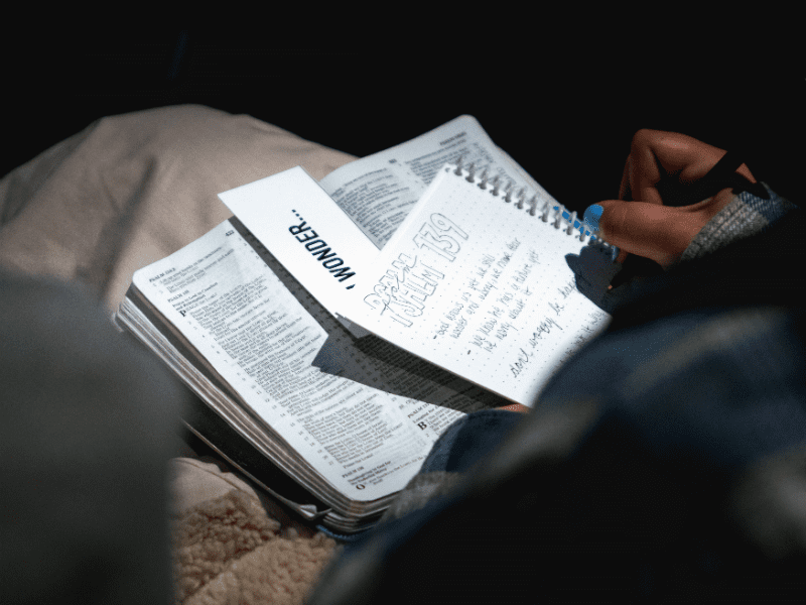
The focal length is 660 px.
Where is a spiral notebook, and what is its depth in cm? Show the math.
Location: (488, 283)
Edges: (365, 271), (600, 299)
Span in the image = √((600 - 365)² + (299 - 271)²) = 237 px
Physical span ≈ 12.3 cm
Depth = focal length · physical span / span in the image = 660 · 12.3 / 237 = 34.3 cm
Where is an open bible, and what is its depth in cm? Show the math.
Location: (305, 338)
Edges: (277, 495), (350, 164)
Span in the image = √((350 - 277)² + (495 - 164)²) = 339 px
Physical span ≈ 16.6 cm
Depth = focal length · physical span / span in the image = 660 · 16.6 / 339 = 32.3 cm
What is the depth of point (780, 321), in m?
0.163
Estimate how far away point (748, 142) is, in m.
0.326
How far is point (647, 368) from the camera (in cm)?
15.8
